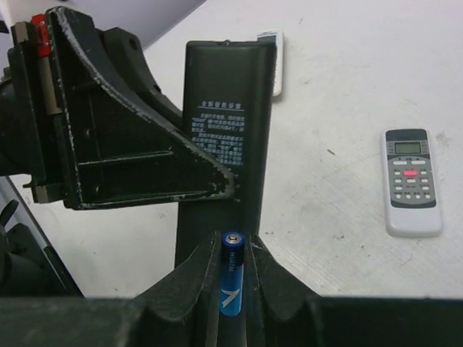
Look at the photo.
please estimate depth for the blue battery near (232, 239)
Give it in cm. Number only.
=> 14.1
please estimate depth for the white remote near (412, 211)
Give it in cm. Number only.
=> 35.9
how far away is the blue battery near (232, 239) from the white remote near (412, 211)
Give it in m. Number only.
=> 0.286
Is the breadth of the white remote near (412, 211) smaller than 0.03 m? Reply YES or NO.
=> NO.
